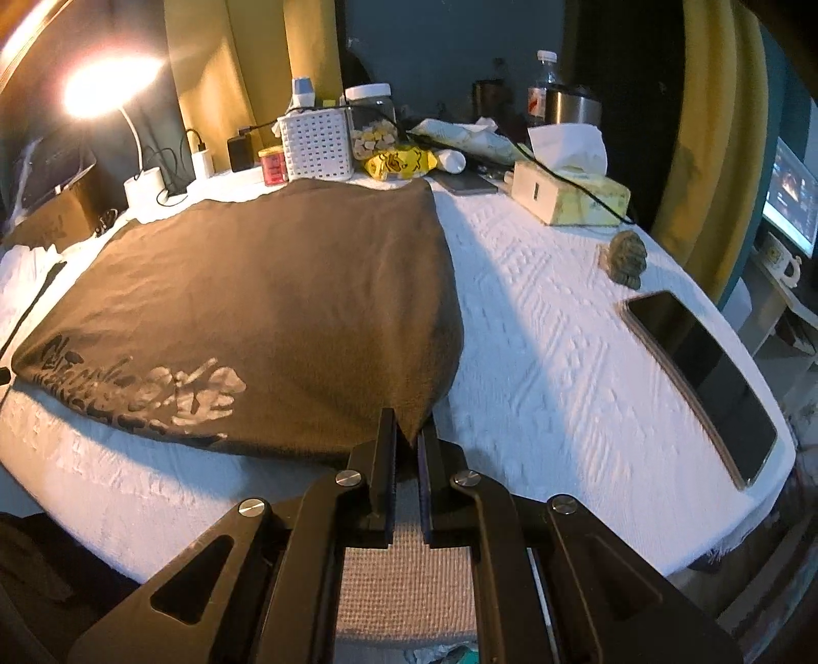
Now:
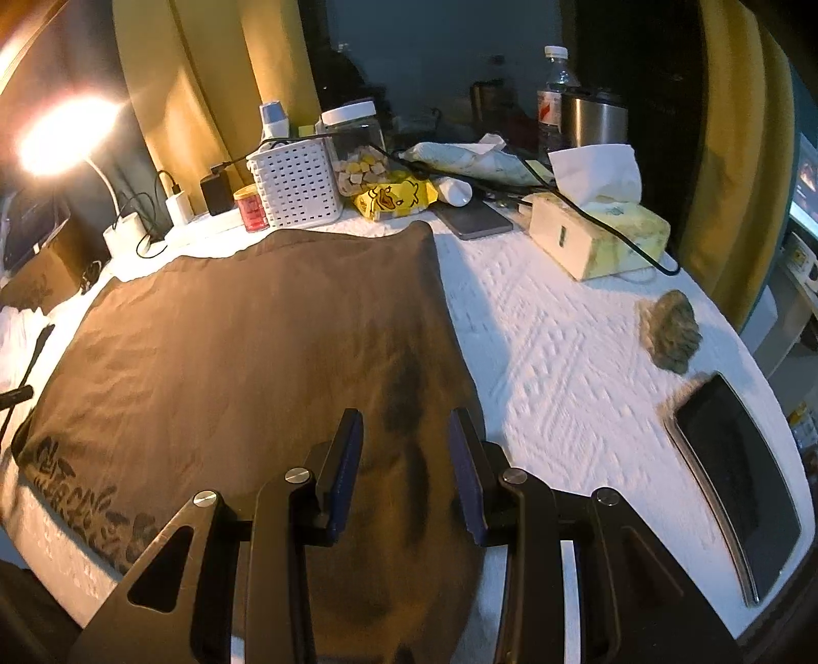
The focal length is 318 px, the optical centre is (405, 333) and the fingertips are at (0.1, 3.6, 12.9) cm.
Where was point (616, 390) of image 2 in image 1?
[577, 289]
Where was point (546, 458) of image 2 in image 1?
[517, 321]
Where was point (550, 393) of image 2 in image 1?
[521, 283]
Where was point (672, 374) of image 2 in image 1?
[626, 288]
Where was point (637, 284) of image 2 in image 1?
[600, 234]
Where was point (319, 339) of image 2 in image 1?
[330, 261]
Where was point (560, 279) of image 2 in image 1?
[534, 224]
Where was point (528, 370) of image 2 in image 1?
[504, 269]
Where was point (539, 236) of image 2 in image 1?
[518, 195]
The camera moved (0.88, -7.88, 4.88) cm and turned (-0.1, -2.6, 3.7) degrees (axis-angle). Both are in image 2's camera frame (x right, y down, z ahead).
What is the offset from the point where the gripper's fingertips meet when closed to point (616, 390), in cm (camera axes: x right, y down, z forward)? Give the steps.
Same point in image 1: (577, 289)
Lens distortion: too large to triangulate
Depth by eye ≈ 16.3 cm
Right of the camera ≈ 13.2 cm
Down from the camera ≈ 3.6 cm
From the fingertips = (right, down, depth) − fingertips = (13.2, 3.6, 16.3) − (0.1, 3.6, 12.9) = (13.1, 0.0, 3.4) cm
Would closing now pinch that exact spot? no
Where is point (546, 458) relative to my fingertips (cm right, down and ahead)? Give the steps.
Same point in image 1: (517, 321)
Lens distortion: too large to triangulate
Depth by eye ≈ 14.4 cm
Right of the camera ≈ 7.3 cm
Down from the camera ≈ 6.5 cm
From the fingertips = (right, down, depth) − fingertips = (7.3, 6.5, 14.4) − (0.1, 3.6, 12.9) = (7.2, 2.9, 1.5) cm
Would closing now pinch that exact spot? no
